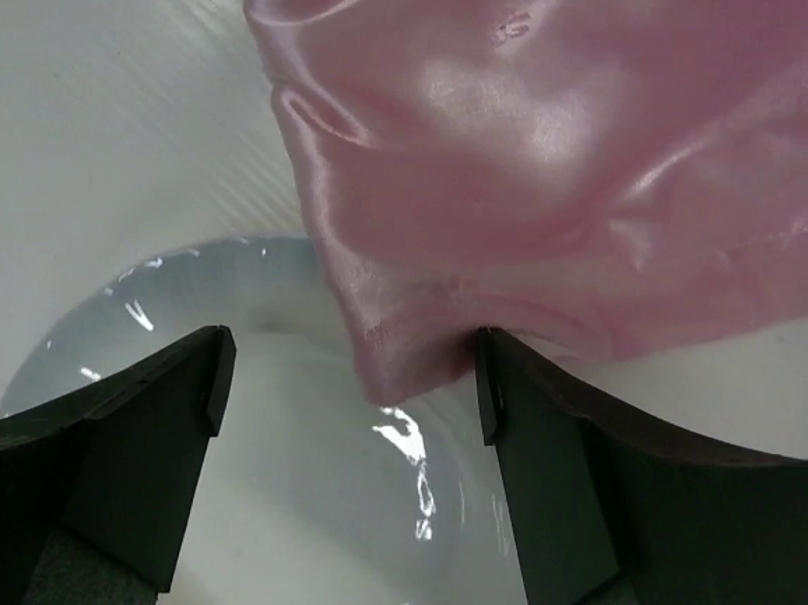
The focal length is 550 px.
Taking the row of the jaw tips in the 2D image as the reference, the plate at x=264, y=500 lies below it.
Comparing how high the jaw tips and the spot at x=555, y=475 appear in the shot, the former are higher.
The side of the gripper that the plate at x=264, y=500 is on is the left.
